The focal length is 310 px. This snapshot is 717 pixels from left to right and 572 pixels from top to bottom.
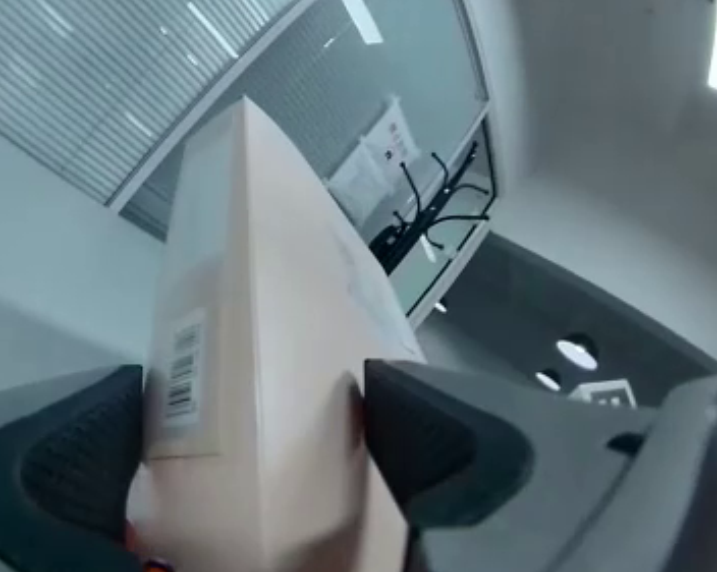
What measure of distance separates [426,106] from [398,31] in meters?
0.374

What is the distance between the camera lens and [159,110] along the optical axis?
57.0cm

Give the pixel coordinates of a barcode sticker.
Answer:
(184,371)

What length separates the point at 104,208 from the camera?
0.575m

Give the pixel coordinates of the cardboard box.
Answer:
(259, 277)

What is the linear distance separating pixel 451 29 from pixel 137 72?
1348mm

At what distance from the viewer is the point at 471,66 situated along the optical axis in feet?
4.467

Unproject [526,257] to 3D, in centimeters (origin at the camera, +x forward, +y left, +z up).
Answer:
(241.4, -129.8, 17.1)

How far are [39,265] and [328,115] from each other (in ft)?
3.120

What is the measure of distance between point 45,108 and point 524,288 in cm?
521.0

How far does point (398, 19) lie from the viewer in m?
0.924

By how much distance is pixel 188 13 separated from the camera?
0.472 m

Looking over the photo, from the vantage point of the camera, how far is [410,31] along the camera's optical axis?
991 millimetres

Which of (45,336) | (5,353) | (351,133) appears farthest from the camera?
(351,133)

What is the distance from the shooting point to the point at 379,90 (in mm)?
1039

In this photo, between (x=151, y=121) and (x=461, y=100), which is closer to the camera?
(x=151, y=121)

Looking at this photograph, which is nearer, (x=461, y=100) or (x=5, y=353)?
(x=5, y=353)

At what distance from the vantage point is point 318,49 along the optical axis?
786 mm

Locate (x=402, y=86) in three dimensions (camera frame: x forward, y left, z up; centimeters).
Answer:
(110.5, -22.2, 77.5)
